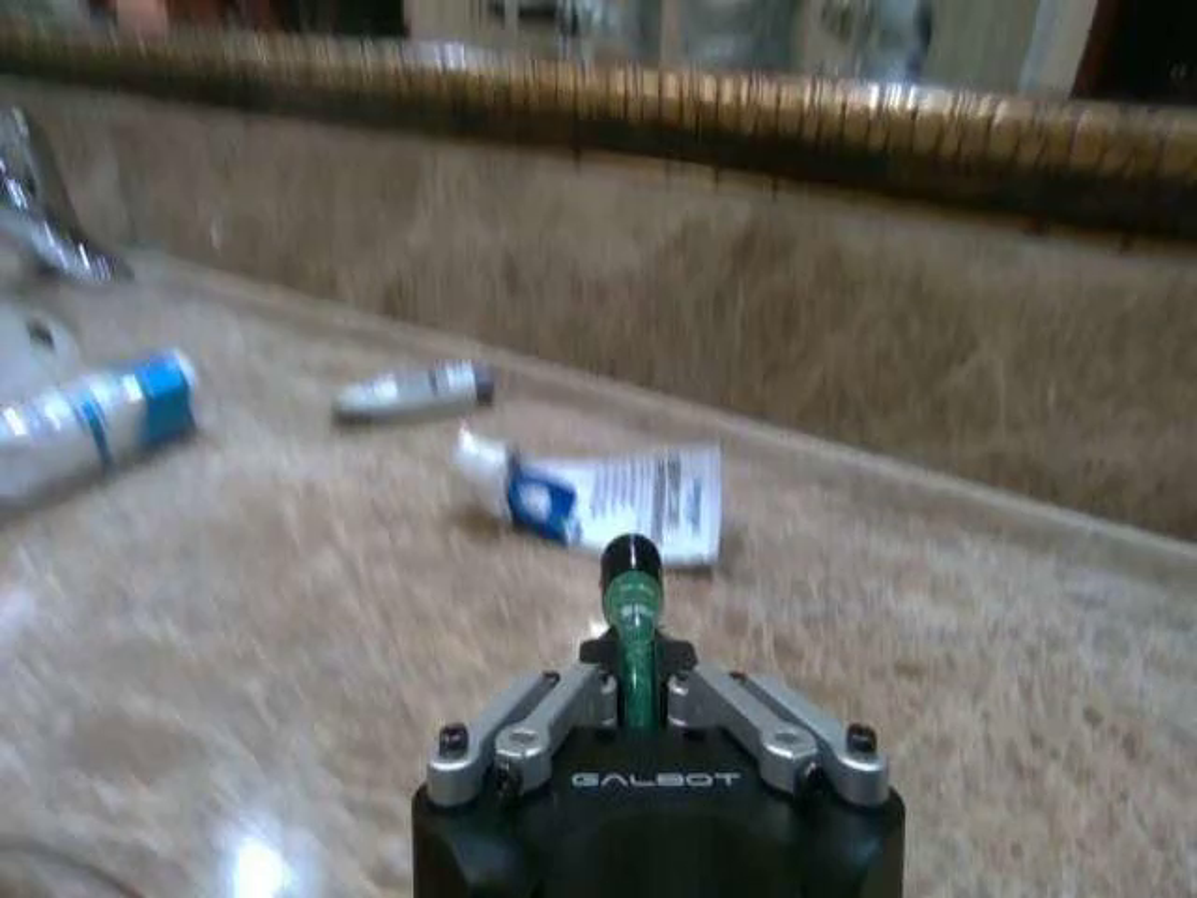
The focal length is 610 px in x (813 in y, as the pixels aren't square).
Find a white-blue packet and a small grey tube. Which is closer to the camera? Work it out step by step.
White-blue packet: pixel (618, 502), depth ≈ 34.3 cm
Small grey tube: pixel (414, 391), depth ≈ 43.0 cm
Depths: 34.3 < 43.0
Answer: white-blue packet
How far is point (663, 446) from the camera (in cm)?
42.7
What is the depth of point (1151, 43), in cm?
111.6
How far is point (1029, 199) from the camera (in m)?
0.346
